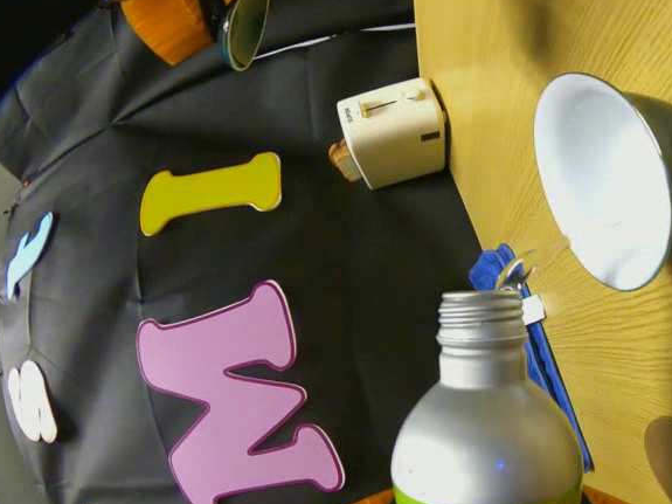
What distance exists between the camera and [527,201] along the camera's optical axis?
0.329 meters

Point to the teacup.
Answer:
(622, 179)

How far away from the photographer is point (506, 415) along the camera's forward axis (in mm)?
83

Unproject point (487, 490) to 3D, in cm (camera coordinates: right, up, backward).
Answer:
(3.3, -6.8, -7.1)

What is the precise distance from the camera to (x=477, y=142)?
1.427ft

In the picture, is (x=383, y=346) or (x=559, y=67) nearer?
(x=559, y=67)

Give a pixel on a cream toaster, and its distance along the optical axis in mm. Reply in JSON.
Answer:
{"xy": [393, 132], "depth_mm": 566}

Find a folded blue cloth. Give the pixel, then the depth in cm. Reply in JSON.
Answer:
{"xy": [545, 363], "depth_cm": 36.6}

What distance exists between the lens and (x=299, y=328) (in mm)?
606

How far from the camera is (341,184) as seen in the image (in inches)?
27.98

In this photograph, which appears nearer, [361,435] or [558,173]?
[558,173]

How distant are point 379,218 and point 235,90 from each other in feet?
1.785

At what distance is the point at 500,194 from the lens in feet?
1.336

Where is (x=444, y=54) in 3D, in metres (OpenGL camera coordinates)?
(0.114, 0.326, -0.456)

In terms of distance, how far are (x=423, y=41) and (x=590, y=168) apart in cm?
58.2

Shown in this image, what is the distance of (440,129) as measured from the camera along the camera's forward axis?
561 millimetres

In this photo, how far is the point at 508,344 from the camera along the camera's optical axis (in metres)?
0.093

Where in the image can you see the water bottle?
[487,480]

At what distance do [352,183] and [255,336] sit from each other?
1.156ft

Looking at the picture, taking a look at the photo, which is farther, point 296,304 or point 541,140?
point 296,304

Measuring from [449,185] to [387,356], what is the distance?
371 millimetres
